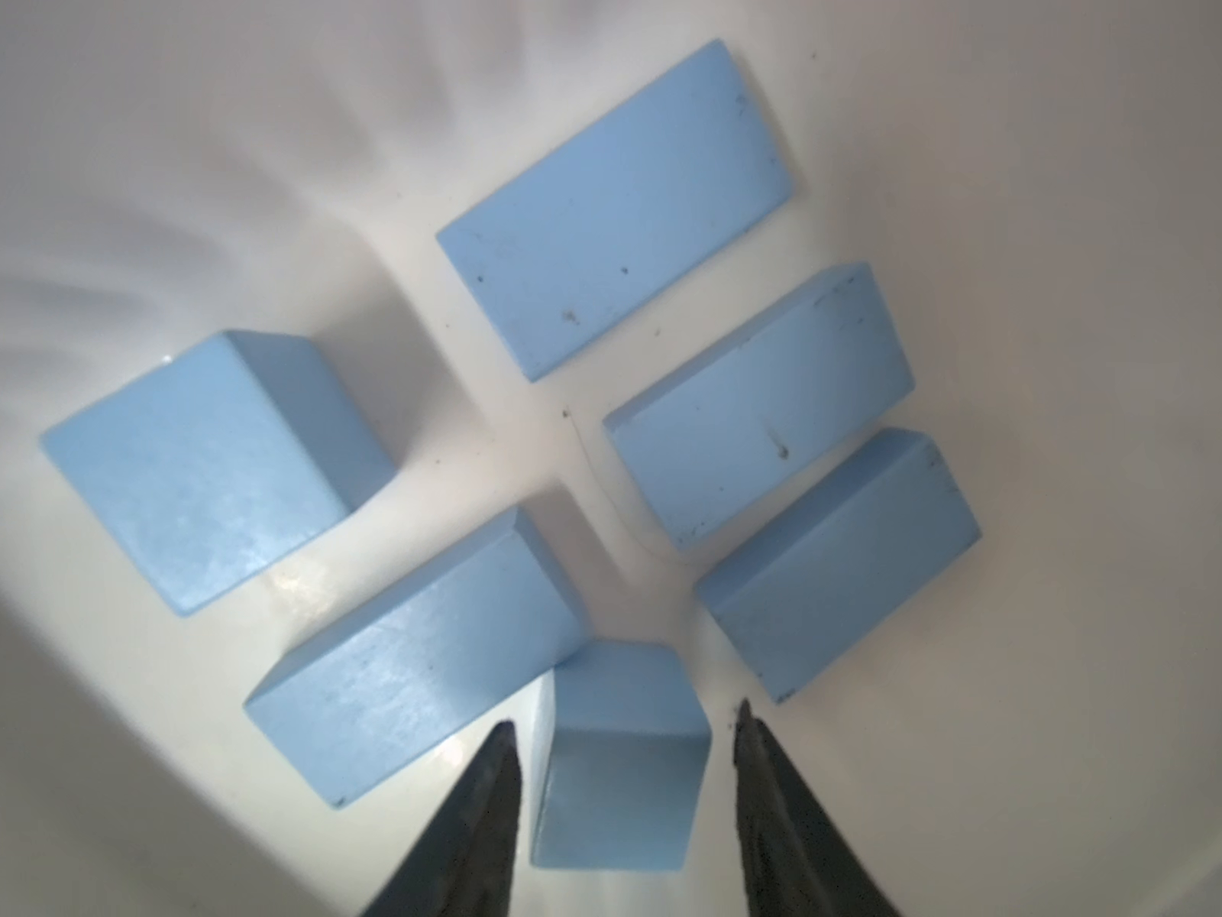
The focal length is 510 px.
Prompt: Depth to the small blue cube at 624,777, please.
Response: 8.9 centimeters.

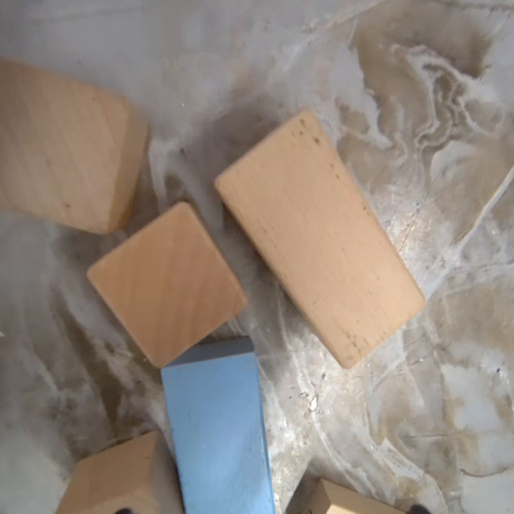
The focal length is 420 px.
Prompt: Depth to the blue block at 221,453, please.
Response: 13.0 centimeters.

